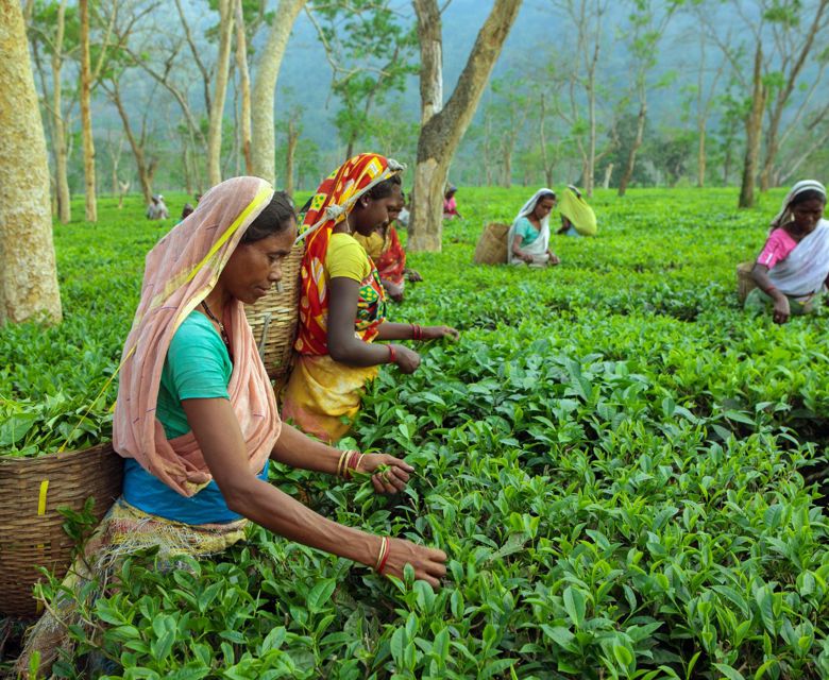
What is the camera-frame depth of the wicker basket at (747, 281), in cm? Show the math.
Edges: (741, 263), (743, 302)
True size across the view ≈ 35.4 cm
Size in pixels = √((743 − 741)² + (302 − 263)²) = 39 px
Focal length ≈ 640 px
Depth = focal length × true size ÷ size in pixels = 640 × 35.4 ÷ 39 = 580.9 cm
